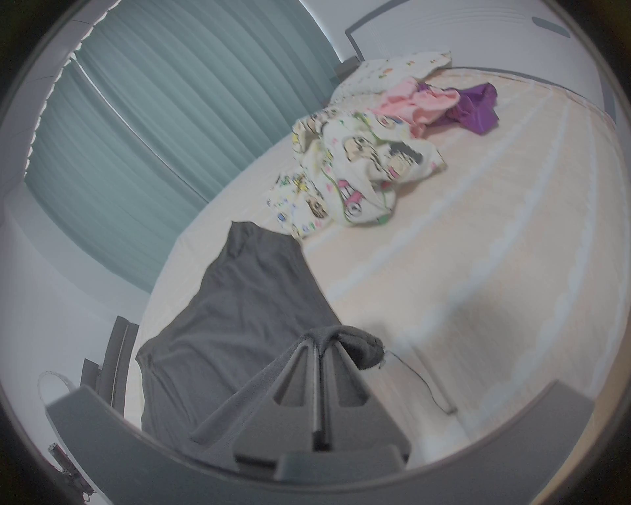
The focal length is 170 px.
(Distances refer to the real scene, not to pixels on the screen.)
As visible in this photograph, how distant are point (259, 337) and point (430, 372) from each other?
173 millimetres

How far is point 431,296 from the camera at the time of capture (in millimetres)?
122

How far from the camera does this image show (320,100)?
1.173 m

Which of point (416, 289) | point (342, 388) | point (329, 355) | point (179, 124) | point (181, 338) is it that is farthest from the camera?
point (179, 124)

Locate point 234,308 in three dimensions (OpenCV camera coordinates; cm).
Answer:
(-11.9, 8.2, 23.1)

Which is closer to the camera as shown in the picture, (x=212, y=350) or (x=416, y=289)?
(x=416, y=289)

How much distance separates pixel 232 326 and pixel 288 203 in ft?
0.704

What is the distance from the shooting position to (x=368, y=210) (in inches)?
6.84

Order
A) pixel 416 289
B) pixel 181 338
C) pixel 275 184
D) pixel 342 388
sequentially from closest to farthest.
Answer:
pixel 342 388 → pixel 416 289 → pixel 181 338 → pixel 275 184

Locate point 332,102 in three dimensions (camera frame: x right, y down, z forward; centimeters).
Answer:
(11.2, -100.1, 90.5)

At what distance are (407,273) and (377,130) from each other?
0.168 m

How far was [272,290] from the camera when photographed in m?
0.208

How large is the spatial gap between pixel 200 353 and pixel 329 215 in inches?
11.46

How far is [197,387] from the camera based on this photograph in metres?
0.181

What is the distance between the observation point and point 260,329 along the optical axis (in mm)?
186

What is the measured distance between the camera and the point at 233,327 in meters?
0.210

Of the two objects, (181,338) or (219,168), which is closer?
(181,338)

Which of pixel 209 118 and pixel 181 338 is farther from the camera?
pixel 209 118

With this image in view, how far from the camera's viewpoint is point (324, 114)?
9.66 inches

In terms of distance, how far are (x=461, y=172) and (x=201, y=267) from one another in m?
0.587

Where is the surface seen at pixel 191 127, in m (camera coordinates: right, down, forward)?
(-0.978, -0.989, 0.959)

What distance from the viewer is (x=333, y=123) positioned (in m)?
0.178

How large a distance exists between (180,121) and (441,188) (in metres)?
1.700
